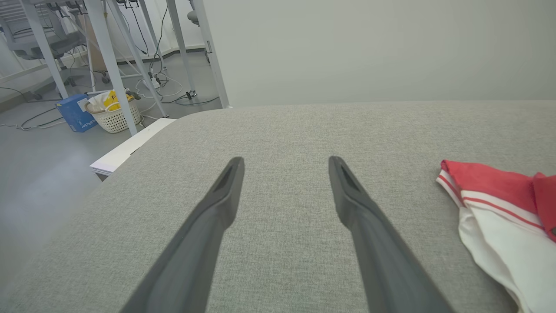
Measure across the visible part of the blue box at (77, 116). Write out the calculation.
Physical size ≈ 22.6 cm
Edges: (69, 97), (84, 131)
Size in the image = sqrt((84 - 69)^2 + (131 - 97)^2) = 37 px
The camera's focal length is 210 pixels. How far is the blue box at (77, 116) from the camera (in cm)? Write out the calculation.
Distance from the camera = focal length * physical size / size in the image = 210 * 22.6 / 37 = 128.3 cm
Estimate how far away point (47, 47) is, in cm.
120.0
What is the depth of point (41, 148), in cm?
133.3
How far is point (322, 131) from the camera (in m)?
0.33
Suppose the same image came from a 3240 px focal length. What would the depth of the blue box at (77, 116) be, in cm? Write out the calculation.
Distance from the camera = focal length * physical size / size in the image = 3240 * 22.6 / 37 = 1979.0 cm
